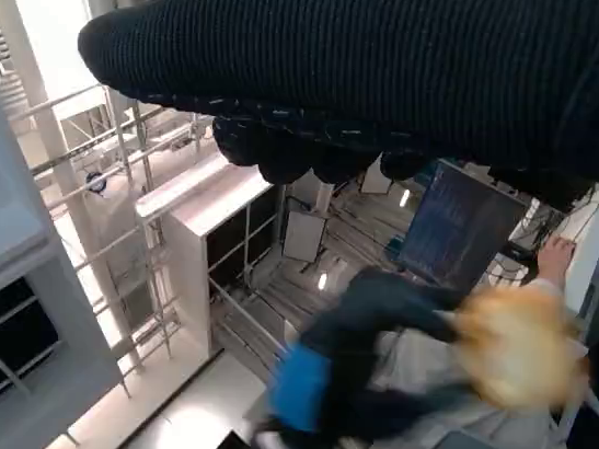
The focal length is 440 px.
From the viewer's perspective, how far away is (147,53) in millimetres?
75

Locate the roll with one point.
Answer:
(516,346)

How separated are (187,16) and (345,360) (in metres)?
0.212

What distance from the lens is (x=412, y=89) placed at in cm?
6.3

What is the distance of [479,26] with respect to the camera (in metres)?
0.059

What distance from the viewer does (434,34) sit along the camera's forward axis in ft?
0.197

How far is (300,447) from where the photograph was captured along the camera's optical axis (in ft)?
0.831

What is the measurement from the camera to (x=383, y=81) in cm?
6.4

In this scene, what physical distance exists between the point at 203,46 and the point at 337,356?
0.672 feet

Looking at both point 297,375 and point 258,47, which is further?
point 297,375

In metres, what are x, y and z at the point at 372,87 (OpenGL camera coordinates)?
(0.011, 0.020, -0.065)

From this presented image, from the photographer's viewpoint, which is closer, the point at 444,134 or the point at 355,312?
the point at 444,134

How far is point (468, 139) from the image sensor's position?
0.064 m

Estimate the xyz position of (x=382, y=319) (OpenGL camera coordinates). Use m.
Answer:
(0.045, -0.051, -0.240)

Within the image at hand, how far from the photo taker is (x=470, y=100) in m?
0.061
